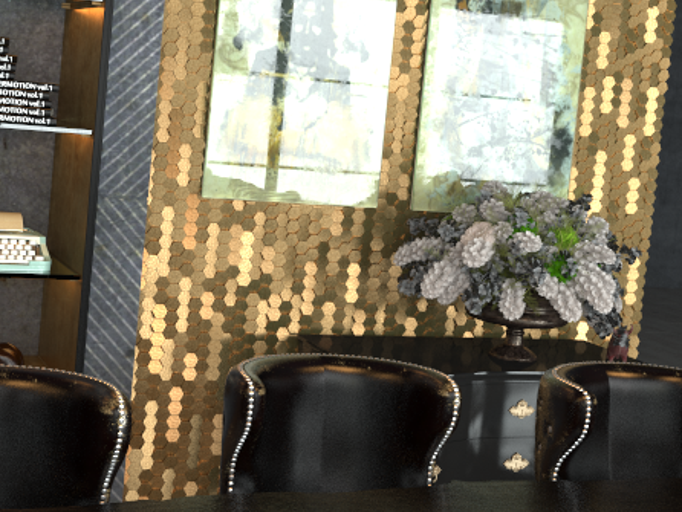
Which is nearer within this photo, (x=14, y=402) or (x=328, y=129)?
(x=14, y=402)

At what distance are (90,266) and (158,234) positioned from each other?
42 centimetres

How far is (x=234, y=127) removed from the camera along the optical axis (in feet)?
16.4

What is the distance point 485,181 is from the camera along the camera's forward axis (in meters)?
5.44

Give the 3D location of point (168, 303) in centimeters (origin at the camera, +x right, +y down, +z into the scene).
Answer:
(-64, 17, 503)

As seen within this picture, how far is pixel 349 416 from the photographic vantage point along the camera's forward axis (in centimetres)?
289

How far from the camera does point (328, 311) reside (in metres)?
5.29

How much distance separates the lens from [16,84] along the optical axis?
14.8ft

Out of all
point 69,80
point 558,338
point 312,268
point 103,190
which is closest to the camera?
point 103,190

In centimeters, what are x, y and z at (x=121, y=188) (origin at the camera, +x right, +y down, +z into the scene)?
(-75, -23, 463)

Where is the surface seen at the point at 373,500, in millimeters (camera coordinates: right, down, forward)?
(60, 447, 2511)

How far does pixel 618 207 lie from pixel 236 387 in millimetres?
3423

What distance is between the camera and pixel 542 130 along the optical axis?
551 cm

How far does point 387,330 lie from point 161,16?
1.59 meters

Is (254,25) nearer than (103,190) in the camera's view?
No

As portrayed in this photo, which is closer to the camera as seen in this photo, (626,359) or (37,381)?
(37,381)

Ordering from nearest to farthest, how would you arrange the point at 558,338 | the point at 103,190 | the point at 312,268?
the point at 103,190 → the point at 312,268 → the point at 558,338

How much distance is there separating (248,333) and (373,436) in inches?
91.4

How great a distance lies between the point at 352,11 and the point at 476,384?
148 cm

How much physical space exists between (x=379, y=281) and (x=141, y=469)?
3.83 feet

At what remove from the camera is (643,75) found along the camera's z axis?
18.7 feet

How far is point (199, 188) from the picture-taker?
16.5 feet

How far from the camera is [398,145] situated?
5310 mm
